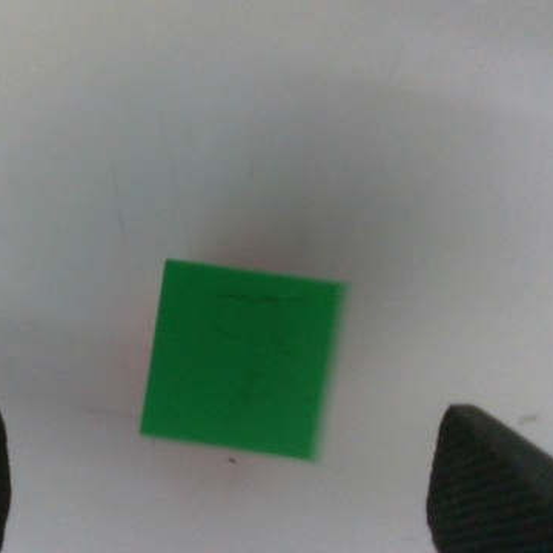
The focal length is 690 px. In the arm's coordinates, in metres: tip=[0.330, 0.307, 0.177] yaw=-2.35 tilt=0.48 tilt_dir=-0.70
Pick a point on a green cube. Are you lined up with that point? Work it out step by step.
Green cube: at (241, 357)
Going straight down, the gripper lands at: (215, 424)
Gap right in the image ~ 0.007 m
Gap up in the image ~ 0.018 m
Image right, in the arm's axes = (cos(yaw), sin(yaw)) = (cos(-2.35), sin(-2.35)) = (-0.703, -0.711)
Image up, in the arm's axes = (-sin(yaw), cos(yaw)) = (0.711, -0.703)
Move = gap right * image right + gap up * image up = 0.007 * (-0.703, -0.711) + 0.018 * (0.711, -0.703) = (0.008, -0.018) m
Target = tip + move = (0.330, 0.307) + (0.008, -0.018) = (0.338, 0.289) m
Distance to move = sqrt(0.008**2 + (-0.018)**2) = 0.01970 m
Lined up (within 0.02 m)? 0.01970 < 0.02, so yes
